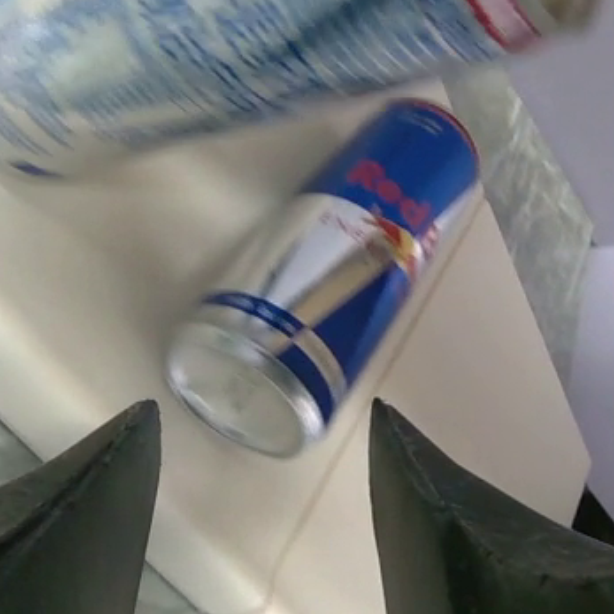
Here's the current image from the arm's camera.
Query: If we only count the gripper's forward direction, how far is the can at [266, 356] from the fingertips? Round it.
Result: ~0.03 meters
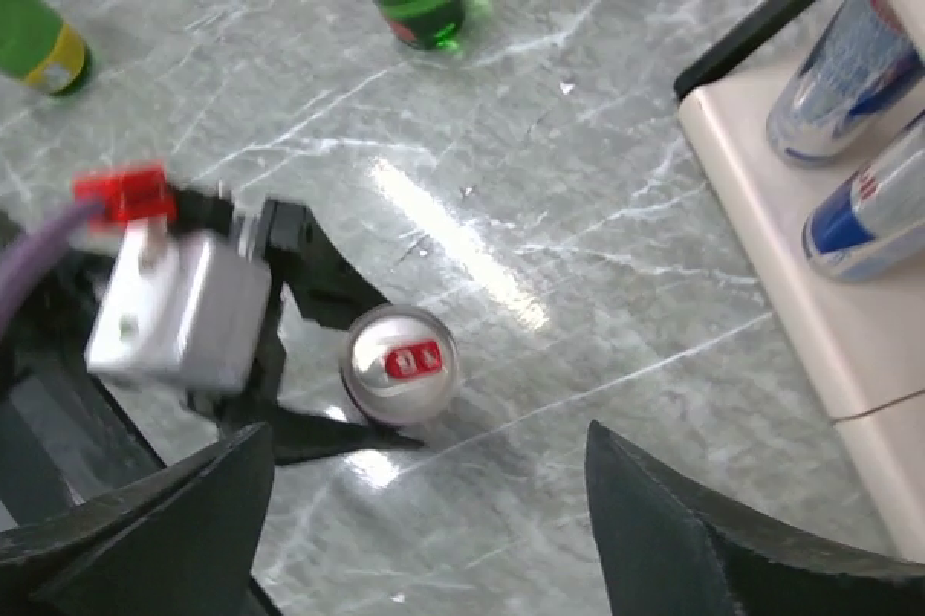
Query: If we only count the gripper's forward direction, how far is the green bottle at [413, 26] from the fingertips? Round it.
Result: ~0.38 meters
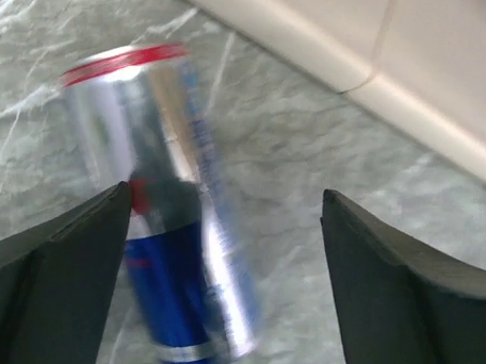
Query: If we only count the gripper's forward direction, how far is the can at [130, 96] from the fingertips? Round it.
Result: ~0.03 meters
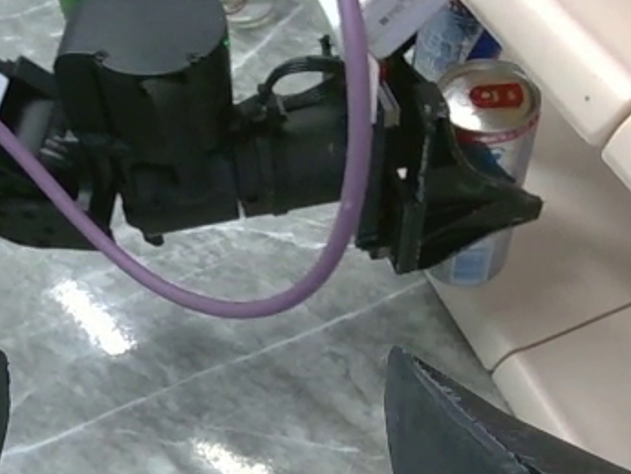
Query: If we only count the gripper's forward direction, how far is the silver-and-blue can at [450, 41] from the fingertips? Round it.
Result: ~0.30 meters
